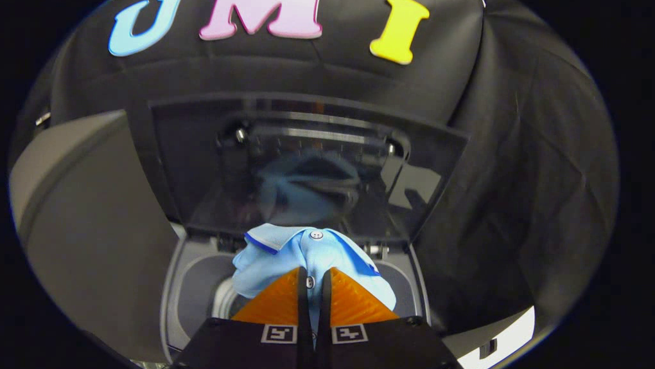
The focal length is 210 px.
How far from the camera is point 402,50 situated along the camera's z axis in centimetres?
48.9

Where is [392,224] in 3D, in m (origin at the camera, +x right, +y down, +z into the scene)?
(0.094, 0.066, 0.290)

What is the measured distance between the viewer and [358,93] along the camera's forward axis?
0.581m

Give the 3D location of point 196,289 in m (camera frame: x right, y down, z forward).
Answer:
(-0.192, 0.180, 0.230)

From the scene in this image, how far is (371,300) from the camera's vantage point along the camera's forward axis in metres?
0.093

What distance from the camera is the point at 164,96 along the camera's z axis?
0.453 metres

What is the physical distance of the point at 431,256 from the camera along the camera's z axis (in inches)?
31.08

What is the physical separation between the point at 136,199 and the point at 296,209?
0.223 metres

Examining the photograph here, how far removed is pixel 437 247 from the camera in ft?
2.497

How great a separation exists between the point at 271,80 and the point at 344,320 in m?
0.619

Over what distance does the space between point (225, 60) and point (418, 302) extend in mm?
760

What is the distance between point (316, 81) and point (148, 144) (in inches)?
24.70

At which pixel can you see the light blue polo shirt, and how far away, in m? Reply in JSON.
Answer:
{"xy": [300, 260], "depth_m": 0.142}

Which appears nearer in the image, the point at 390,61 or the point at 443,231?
the point at 390,61

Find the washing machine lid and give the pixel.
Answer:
(300, 164)

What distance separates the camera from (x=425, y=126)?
7.93 inches

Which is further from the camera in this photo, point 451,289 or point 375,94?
point 451,289

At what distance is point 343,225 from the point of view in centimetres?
27.9

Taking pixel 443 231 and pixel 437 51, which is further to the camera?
pixel 443 231

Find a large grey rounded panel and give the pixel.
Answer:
[88, 234]
